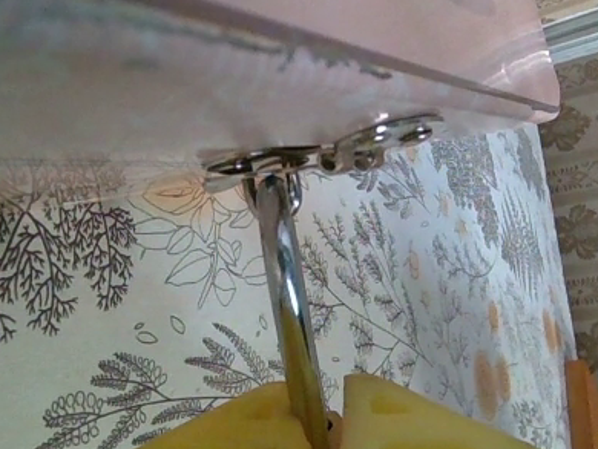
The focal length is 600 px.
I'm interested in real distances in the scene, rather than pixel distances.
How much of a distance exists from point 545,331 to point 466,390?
235 mm

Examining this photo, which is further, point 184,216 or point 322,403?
point 184,216

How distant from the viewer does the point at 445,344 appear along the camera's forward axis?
0.300 m

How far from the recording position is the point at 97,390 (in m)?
0.124

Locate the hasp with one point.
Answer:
[315, 154]

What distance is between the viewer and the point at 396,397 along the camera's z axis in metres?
0.082

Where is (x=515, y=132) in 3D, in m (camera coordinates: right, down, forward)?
(0.214, -0.091, 0.577)

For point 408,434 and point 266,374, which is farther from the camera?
point 266,374

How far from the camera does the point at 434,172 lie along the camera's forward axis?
33.7 centimetres

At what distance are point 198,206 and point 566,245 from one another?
2.170ft

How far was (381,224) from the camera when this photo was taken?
0.260 meters

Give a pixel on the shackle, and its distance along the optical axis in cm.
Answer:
[289, 290], 7.5 cm

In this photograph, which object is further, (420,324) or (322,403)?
(420,324)

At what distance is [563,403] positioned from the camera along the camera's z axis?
1.713 feet

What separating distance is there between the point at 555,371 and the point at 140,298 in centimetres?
47.2

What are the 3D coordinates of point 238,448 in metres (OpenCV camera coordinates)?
(-0.007, 0.027, 0.074)

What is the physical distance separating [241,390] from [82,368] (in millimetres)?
51

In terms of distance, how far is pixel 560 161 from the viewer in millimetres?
747

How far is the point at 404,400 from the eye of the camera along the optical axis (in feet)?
0.266
